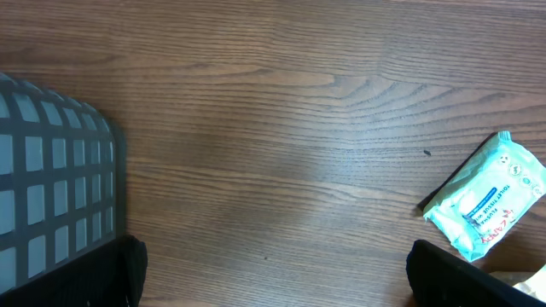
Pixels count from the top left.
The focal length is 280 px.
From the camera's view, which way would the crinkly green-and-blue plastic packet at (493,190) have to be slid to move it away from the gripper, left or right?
right

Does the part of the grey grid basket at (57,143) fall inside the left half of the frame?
yes

